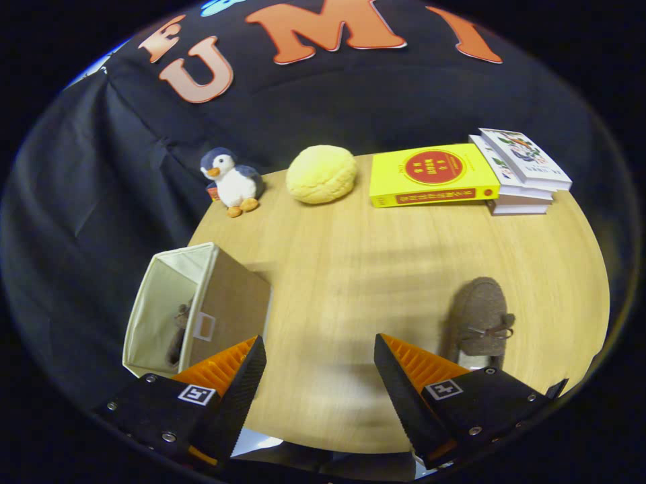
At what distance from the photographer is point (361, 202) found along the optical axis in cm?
46.7

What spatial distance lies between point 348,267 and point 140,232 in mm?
891

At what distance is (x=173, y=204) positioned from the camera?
0.820 metres

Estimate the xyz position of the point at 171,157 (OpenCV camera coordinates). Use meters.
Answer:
(-0.669, -0.444, 0.749)

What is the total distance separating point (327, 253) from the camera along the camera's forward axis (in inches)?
16.56

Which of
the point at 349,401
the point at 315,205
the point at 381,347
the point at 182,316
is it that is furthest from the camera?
the point at 315,205

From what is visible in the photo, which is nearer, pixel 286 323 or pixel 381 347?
pixel 381 347

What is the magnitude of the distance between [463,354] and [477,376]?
175mm

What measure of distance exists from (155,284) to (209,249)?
0.180 metres

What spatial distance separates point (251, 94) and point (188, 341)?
2.457 feet

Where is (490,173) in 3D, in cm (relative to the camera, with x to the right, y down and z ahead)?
(32.5, -15.7, 31.9)

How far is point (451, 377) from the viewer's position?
7.2cm

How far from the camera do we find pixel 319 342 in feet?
1.034

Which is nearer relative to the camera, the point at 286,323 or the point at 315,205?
the point at 286,323

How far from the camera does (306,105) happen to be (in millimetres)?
540

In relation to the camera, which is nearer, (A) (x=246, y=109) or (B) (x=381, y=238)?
(B) (x=381, y=238)

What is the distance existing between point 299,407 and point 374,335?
18.2 cm

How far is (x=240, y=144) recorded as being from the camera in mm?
727

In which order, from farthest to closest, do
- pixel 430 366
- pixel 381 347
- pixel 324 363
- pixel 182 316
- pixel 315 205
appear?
1. pixel 315 205
2. pixel 182 316
3. pixel 324 363
4. pixel 381 347
5. pixel 430 366

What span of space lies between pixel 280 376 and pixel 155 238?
0.883 m

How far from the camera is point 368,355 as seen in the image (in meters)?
0.276

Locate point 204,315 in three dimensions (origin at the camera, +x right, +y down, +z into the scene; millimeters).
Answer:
(-146, 103, 230)

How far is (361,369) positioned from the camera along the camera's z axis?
26.6 cm
